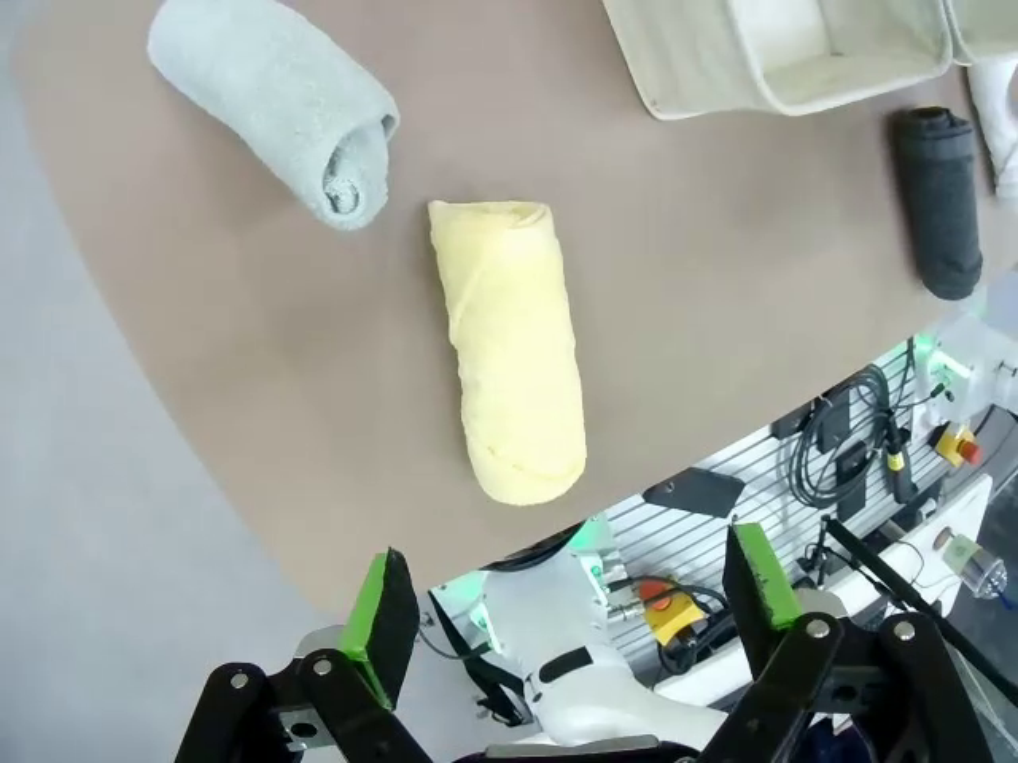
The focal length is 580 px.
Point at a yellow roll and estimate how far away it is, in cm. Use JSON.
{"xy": [500, 255], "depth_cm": 33.6}
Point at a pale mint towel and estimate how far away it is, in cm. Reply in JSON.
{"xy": [248, 59], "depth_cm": 22.1}
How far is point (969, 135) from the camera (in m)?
0.384
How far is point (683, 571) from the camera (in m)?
0.811
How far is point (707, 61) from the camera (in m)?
0.286
